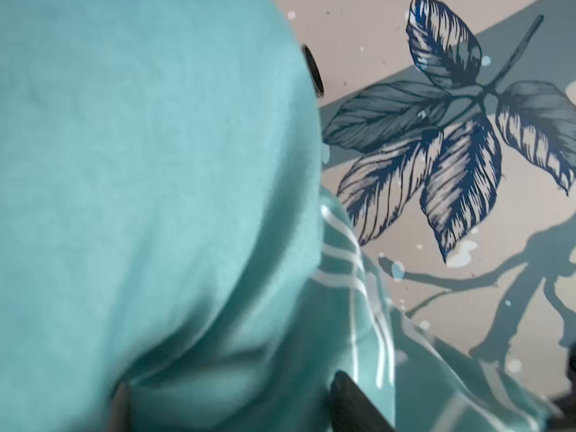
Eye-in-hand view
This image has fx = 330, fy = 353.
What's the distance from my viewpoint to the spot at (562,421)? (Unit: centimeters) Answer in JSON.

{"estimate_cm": 14.4}

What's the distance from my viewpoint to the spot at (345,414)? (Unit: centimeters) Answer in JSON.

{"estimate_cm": 8.2}

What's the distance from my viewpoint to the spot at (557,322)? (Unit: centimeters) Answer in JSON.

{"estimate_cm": 49.6}

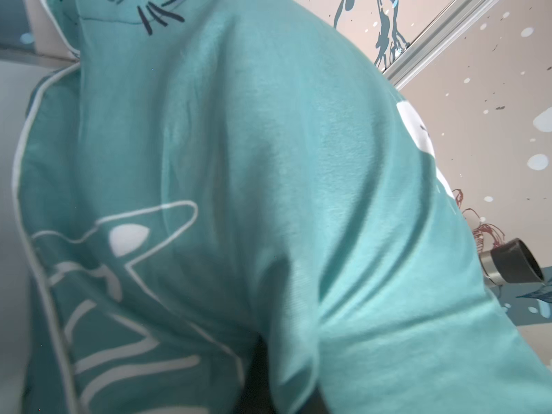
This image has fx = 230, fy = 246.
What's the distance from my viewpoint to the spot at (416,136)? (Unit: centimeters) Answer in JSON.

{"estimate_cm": 13.3}

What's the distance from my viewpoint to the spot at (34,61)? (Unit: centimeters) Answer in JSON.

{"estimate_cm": 21.2}

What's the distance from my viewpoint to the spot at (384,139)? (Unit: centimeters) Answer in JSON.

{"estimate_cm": 11.0}

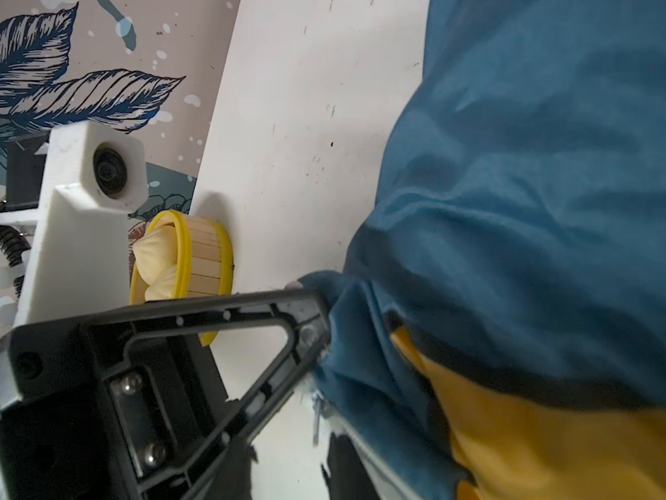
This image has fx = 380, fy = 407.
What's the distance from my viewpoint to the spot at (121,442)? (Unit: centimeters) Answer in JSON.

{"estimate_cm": 10.5}

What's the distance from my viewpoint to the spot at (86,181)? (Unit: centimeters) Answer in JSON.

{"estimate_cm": 12.5}

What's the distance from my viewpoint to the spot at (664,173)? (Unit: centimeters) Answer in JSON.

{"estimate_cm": 7.5}

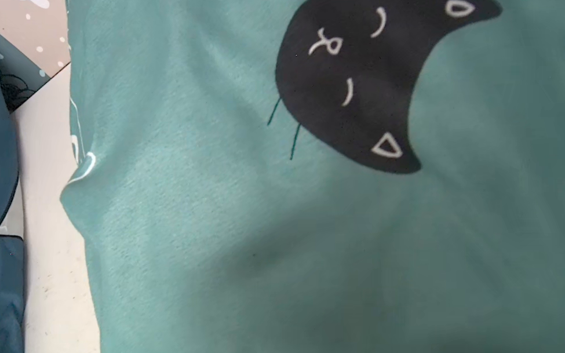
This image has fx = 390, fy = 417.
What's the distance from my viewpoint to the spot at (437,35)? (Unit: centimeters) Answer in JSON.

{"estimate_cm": 14.1}

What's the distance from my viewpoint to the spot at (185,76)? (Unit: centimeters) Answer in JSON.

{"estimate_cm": 14.9}

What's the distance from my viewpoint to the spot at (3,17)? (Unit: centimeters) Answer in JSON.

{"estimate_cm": 47.4}

